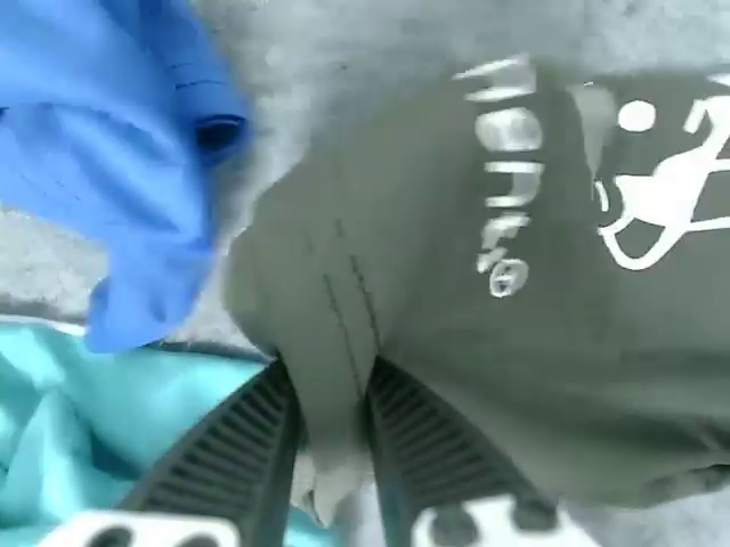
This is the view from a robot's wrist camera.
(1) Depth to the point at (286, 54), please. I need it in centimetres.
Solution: Its depth is about 17.2 centimetres.
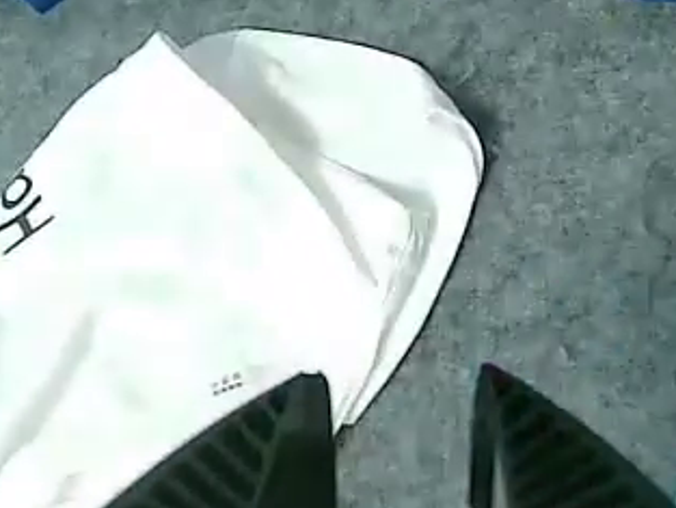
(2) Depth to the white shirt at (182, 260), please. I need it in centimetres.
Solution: Its depth is about 29.5 centimetres.
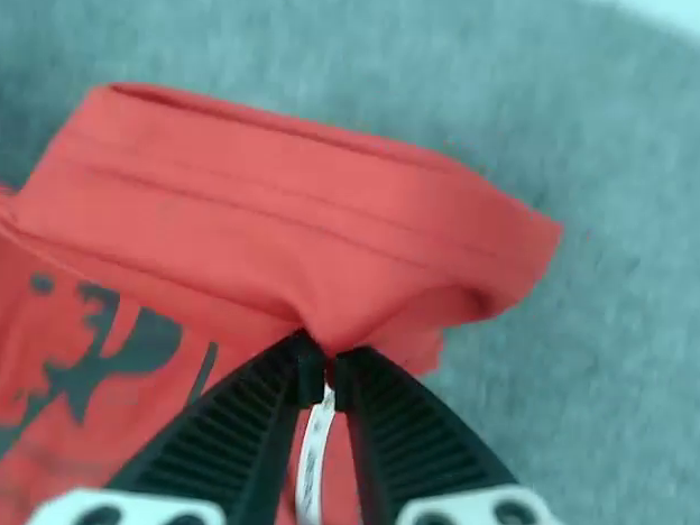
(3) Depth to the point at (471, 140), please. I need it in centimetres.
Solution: Its depth is about 26.5 centimetres.
